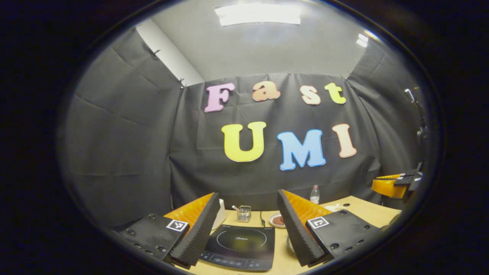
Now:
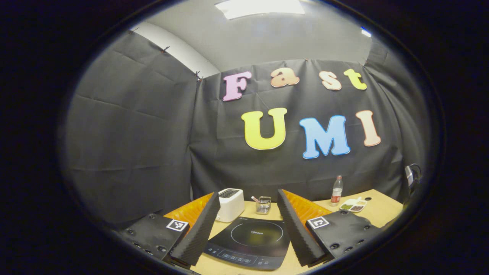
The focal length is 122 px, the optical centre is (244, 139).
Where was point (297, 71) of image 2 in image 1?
[279, 85]
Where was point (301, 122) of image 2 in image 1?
[279, 136]
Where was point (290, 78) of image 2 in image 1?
[271, 92]
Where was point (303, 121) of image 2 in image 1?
[280, 135]
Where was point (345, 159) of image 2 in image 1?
[321, 170]
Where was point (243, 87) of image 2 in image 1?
[225, 99]
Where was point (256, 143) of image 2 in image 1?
[235, 155]
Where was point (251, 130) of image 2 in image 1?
[230, 143]
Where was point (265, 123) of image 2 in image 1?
[244, 137]
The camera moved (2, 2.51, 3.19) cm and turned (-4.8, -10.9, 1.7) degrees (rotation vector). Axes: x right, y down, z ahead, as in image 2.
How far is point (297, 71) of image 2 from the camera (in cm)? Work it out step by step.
Same point in image 1: (279, 85)
Lens distortion: too large to triangulate
Depth by eye ≈ 89.3 cm
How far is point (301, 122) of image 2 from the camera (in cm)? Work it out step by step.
Same point in image 1: (279, 136)
Lens distortion: small
Corrected for the turn = (279, 136) rotated by (4.8, 10.9, -1.7) degrees = (306, 124)
Parallax in x = 306 − 301 = 5 px, too small to triangulate
Depth by eye ≈ 81.8 cm
